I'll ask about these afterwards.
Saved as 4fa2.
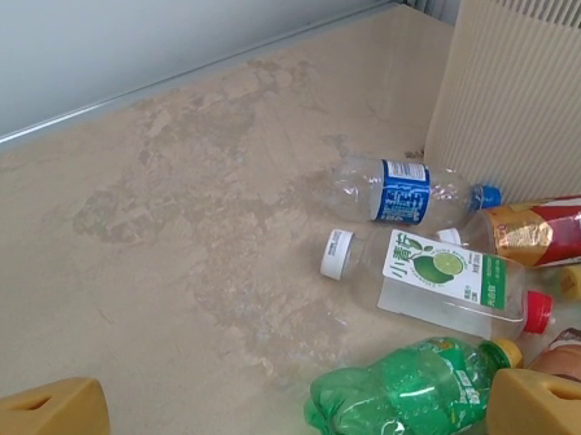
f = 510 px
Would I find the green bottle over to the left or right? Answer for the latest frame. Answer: right
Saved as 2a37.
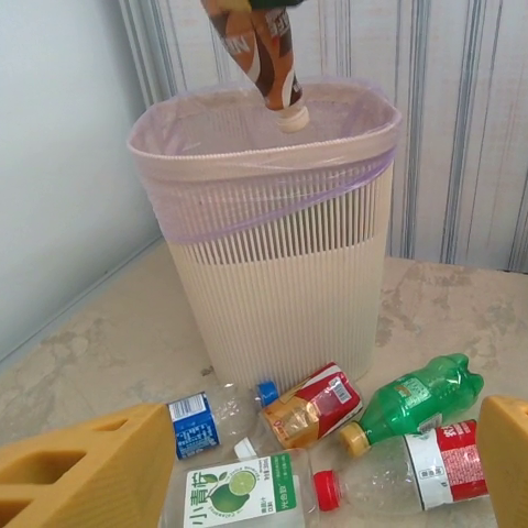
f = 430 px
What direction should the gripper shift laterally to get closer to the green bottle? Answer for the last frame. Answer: right
